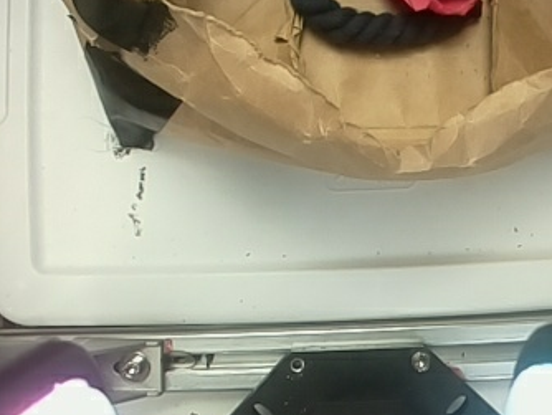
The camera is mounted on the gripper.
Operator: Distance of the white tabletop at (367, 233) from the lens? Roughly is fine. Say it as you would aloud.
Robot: eleven inches
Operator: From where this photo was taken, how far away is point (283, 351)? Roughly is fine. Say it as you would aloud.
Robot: eleven inches
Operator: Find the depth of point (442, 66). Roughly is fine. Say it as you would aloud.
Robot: eleven inches
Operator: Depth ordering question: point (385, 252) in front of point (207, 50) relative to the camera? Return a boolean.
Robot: false
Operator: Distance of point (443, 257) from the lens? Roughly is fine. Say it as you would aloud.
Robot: eleven inches
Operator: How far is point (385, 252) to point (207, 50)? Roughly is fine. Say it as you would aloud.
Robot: six inches
